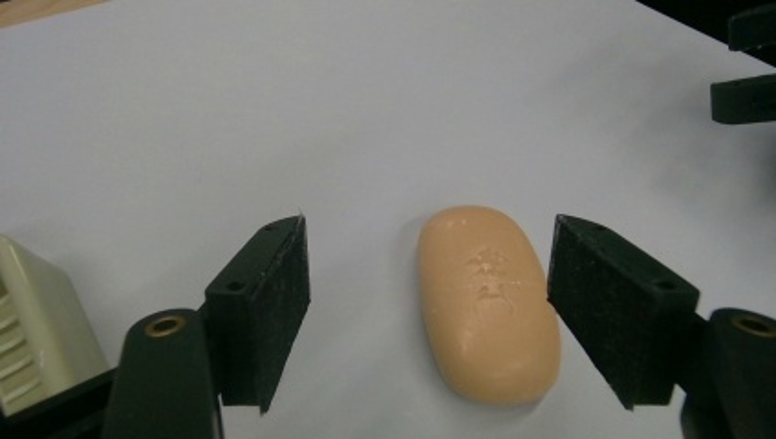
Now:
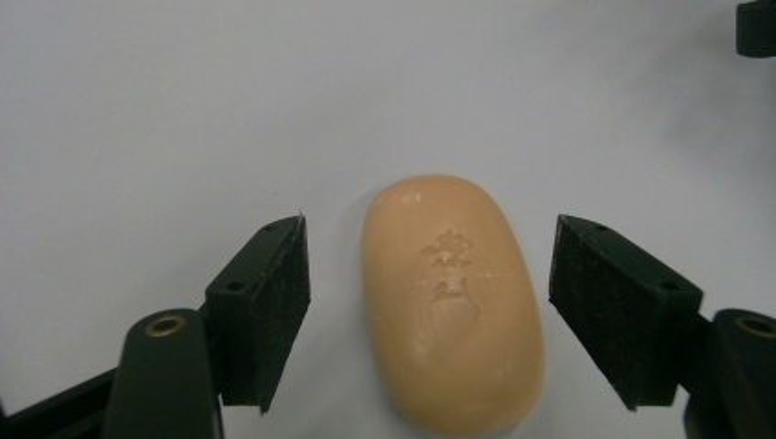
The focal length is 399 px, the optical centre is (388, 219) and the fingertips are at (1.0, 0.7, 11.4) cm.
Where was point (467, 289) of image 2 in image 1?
[503, 292]
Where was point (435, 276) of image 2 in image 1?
[479, 281]
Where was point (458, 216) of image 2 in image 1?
[494, 237]
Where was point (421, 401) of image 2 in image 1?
[468, 374]
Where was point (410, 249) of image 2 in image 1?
[459, 261]
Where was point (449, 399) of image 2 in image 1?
[490, 373]
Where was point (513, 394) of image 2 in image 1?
[539, 372]
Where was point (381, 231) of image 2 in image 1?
[434, 246]
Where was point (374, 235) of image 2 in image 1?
[428, 249]
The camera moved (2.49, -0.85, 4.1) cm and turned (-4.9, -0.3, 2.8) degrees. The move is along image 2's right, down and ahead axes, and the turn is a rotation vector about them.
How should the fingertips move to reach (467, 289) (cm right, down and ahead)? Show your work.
In image 1: (503, 292)
Lens distortion: small
With the camera's turn undone = (503, 292) rotated by (4.9, 0.3, -2.8) degrees = (507, 252)
Disparity in x = 507 - 467 = 40 px
Pixels from centre = 507 - 388 = 119 px
Depth = (focal length * move right - pixels from centre * move ahead) / disparity = (399 * 2.49 - 119 * 4.1) / 40 = (993.51 - 487.9) / 40 = 505.61 / 40 = 12.6 cm
Right of the camera = (x - centre x) * depth / focal length = (467 - 388) * 12.6 / 399 = 2.5 cm
Down from the camera = (y - centre y) * depth / focal length = (289 - 219) * 12.6 / 399 = 2.2 cm
Offset = (right, down, depth) - fingertips = (2.5, 2.2, 12.6) - (1.0, 0.7, 11.4) = (1.5, 1.5, 1.2) cm
Is that point where the fingertips would close? no
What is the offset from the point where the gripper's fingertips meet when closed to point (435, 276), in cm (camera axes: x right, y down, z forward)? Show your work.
In image 1: (479, 281)
Lens distortion: small
With the camera's turn undone = (479, 281) rotated by (4.9, 0.3, -2.8) degrees = (482, 242)
Disparity in x = 482 - 435 = 47 px
Pixels from centre = 482 - 388 = 94 px
Depth = (focal length * move right - pixels from centre * move ahead) / disparity = (399 * 2.49 - 94 * 4.1) / 47 = (993.51 - 385.4) / 47 = 608.11 / 47 = 12.9 cm
Right of the camera = (x - centre x) * depth / focal length = (435 - 388) * 12.9 / 399 = 1.5 cm
Down from the camera = (y - centre y) * depth / focal length = (276 - 219) * 12.9 / 399 = 1.8 cm
Offset = (right, down, depth) - fingertips = (1.5, 1.8, 12.9) - (1.0, 0.7, 11.4) = (0.5, 1.1, 1.5) cm
Is that point where the fingertips would close? maybe
